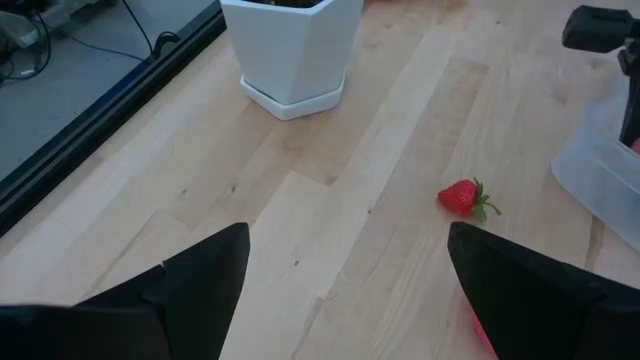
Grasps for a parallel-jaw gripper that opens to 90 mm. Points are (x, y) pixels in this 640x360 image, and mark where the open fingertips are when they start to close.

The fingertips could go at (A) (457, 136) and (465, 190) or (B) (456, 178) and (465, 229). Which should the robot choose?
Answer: B

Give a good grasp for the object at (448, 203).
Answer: [[459, 179], [464, 228]]

